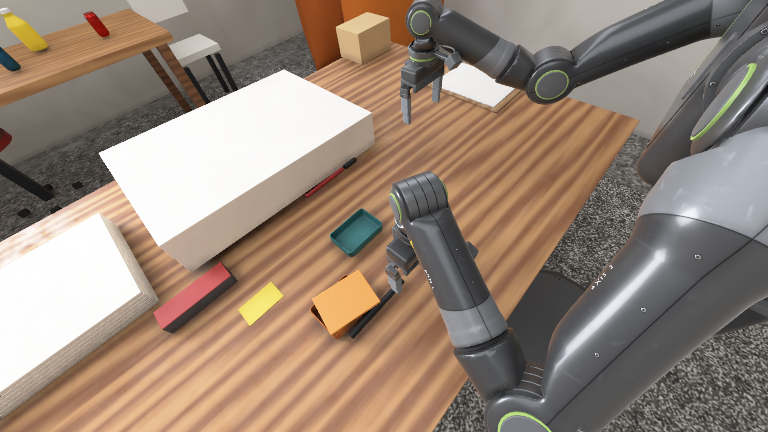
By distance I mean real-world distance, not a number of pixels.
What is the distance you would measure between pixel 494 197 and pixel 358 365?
59.6 centimetres

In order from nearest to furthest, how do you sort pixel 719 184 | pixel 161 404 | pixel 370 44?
pixel 719 184
pixel 161 404
pixel 370 44

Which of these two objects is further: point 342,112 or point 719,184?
point 342,112

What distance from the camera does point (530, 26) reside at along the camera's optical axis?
2049 millimetres

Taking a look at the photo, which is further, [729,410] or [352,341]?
[729,410]

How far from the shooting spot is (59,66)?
1.536m

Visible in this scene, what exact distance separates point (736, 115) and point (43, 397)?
46.88 inches

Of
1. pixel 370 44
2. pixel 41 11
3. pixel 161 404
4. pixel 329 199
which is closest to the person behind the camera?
pixel 161 404

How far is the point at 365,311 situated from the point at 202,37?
2.936m

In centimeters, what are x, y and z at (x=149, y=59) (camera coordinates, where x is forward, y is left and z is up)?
(226.3, 188.5, 125.8)

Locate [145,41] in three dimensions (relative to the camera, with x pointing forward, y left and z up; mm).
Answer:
(1674, 1418, 1037)

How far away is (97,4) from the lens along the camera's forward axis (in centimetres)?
228.7

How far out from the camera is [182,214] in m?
0.704

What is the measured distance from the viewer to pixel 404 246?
455 mm

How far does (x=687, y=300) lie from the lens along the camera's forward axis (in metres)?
0.221

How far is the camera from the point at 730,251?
202 mm

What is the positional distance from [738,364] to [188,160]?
7.274ft

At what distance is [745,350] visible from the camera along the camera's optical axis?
1.194 m

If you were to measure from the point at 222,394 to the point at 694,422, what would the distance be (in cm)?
164.4

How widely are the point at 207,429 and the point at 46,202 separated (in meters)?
2.692

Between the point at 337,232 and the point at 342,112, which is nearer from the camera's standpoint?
the point at 337,232

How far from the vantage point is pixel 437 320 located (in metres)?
0.652

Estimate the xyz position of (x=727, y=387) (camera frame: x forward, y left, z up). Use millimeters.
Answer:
(1124, -1372, -685)
